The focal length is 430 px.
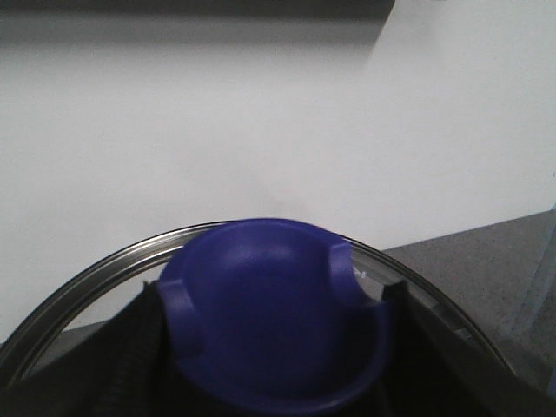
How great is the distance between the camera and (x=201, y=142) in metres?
0.376

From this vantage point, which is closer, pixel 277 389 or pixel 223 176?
pixel 277 389

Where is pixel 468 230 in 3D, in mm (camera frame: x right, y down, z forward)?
(269, 56, 609)

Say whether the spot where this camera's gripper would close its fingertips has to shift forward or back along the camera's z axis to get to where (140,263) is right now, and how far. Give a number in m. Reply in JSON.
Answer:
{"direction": "forward", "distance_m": 0.060}

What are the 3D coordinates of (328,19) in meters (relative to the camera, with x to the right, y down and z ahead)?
(0.044, -0.150, 0.376)

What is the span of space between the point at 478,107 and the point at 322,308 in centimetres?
46.3

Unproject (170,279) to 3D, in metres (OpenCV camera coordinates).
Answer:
(-0.026, 0.021, 0.104)

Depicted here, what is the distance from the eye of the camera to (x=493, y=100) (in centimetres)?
50.6

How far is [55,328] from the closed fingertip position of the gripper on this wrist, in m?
0.083

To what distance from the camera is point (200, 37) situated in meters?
0.336

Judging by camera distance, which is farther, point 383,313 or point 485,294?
point 485,294

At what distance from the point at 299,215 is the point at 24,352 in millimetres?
343

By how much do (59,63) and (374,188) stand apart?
33.7 cm

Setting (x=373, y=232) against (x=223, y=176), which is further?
(x=373, y=232)

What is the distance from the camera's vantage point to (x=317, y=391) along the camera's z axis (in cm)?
9.3

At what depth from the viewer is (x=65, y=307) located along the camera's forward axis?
0.153 meters

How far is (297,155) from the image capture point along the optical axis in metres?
0.426

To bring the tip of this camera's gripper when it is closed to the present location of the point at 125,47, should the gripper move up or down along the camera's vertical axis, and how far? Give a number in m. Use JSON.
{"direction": "up", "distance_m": 0.138}

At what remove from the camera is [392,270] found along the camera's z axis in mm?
181

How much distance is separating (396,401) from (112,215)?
322 millimetres

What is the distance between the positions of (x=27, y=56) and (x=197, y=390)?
0.287 meters

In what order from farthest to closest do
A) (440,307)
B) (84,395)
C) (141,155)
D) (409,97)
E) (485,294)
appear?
(485,294) → (409,97) → (141,155) → (440,307) → (84,395)

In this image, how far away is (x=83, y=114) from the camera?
0.325 m

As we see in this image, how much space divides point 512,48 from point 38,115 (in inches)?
18.71

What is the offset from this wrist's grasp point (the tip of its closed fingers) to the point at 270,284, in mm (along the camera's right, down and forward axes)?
(-2, -7, 5)

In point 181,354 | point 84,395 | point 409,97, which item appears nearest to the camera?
point 84,395

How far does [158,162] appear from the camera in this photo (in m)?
0.367
